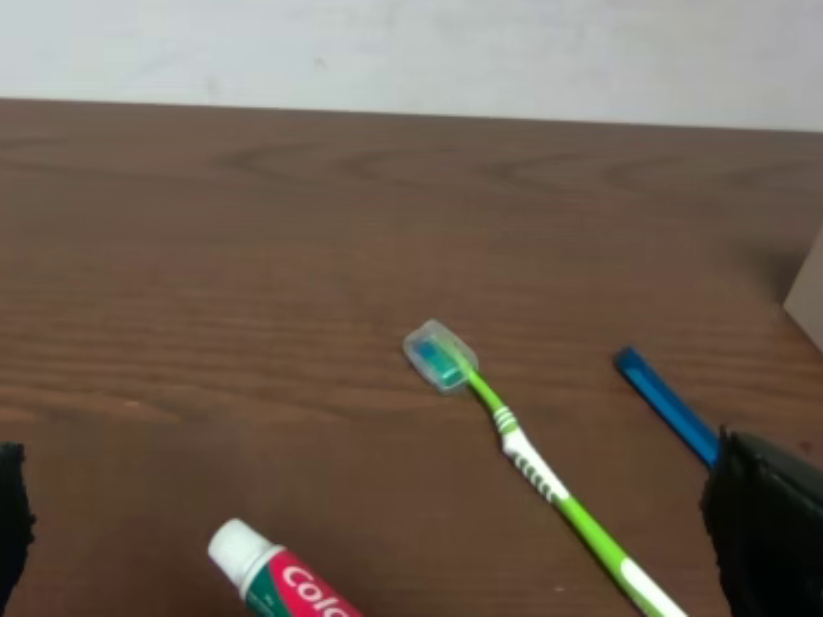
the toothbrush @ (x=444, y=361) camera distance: 346 millimetres
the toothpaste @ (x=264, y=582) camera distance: 233 millimetres
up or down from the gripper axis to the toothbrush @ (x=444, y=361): down
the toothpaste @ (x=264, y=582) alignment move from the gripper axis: left by 29 millimetres, down by 137 millimetres
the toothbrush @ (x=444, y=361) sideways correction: right by 44 millimetres
